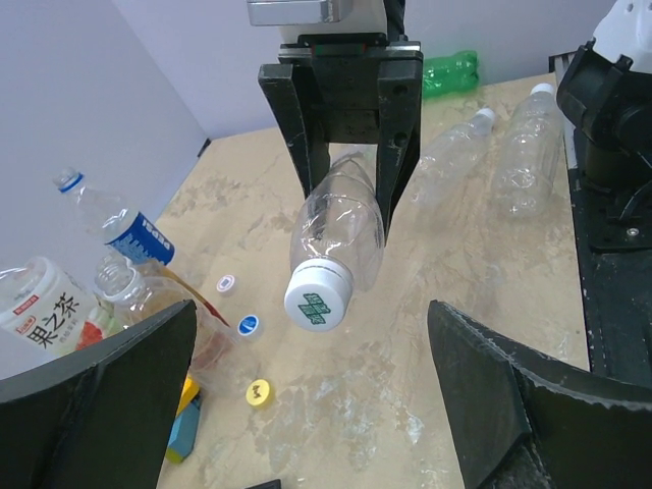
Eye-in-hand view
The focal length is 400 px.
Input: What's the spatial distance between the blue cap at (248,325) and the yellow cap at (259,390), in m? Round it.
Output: Around 0.09m
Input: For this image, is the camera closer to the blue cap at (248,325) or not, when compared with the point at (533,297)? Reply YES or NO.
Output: NO
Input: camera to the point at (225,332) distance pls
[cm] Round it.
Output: Around 41cm
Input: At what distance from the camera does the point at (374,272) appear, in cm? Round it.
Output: Around 23cm
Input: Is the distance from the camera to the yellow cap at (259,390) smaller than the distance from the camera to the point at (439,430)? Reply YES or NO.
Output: NO
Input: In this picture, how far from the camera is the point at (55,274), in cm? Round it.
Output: Around 45cm
